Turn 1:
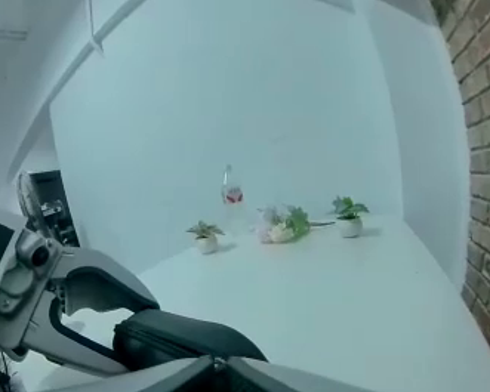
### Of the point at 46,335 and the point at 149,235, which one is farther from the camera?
the point at 149,235

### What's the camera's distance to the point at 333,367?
roughly 5.9 in

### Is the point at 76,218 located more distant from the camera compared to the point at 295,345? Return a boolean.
true

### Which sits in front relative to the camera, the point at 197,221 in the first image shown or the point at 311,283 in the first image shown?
the point at 311,283 in the first image shown

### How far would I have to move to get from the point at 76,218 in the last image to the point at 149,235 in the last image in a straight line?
roughly 42.5 in

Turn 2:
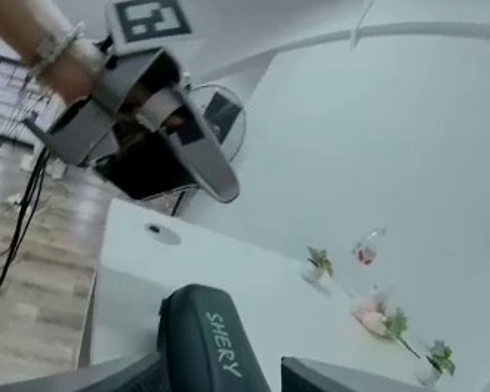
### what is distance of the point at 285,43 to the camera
roughly 81.8 in

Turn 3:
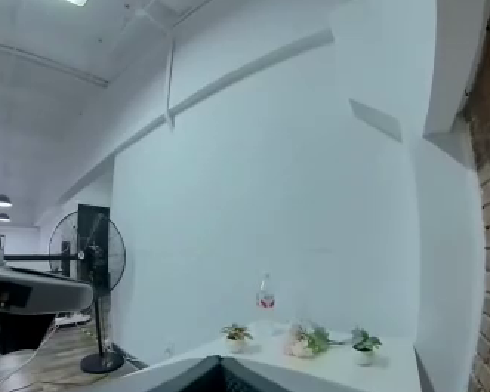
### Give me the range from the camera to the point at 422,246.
roughly 23.2 in

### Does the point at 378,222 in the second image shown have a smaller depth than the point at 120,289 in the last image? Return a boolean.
true

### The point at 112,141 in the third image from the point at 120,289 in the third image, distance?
roughly 62.0 in

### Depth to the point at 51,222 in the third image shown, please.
roughly 148.1 in

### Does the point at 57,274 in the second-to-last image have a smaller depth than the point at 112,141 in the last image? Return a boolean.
true

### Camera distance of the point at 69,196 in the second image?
roughly 72.1 in

